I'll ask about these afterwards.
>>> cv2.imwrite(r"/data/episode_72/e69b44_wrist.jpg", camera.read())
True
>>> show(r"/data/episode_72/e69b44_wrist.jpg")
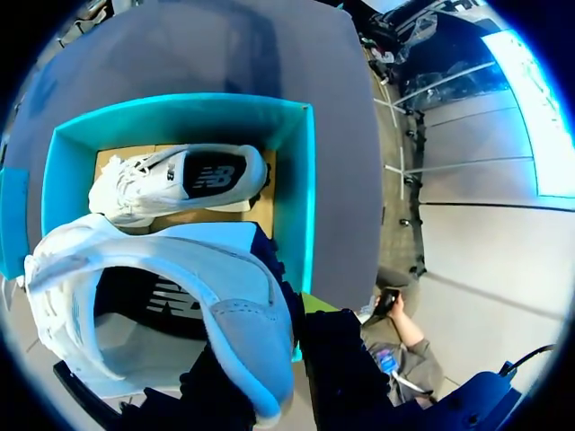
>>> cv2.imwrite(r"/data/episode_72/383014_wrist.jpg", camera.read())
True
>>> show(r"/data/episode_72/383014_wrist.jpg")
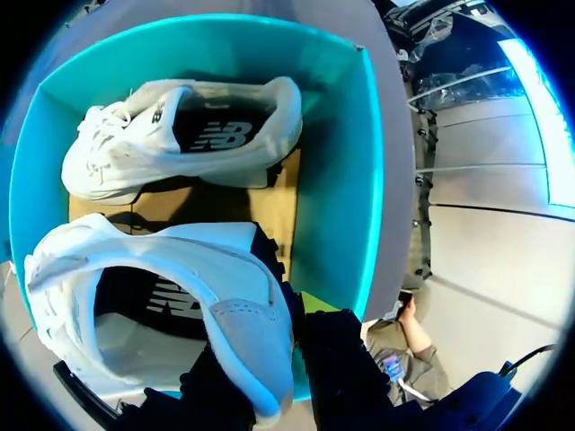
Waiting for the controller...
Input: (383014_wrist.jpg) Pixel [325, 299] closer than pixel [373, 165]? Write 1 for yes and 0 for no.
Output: 0
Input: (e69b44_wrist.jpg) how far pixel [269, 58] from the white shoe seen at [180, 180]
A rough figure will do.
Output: approximately 335 mm
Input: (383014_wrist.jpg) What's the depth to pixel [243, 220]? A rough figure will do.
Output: approximately 217 mm
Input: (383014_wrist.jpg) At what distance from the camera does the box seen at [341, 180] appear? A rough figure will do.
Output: approximately 137 mm
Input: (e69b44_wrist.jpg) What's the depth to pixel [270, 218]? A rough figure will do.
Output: approximately 308 mm
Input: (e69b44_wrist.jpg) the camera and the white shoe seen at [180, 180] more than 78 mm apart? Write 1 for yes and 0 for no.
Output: 1
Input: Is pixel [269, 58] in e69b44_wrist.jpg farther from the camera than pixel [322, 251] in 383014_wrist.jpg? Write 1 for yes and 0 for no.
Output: 1
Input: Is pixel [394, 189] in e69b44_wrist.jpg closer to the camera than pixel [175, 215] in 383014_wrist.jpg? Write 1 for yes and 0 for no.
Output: 0
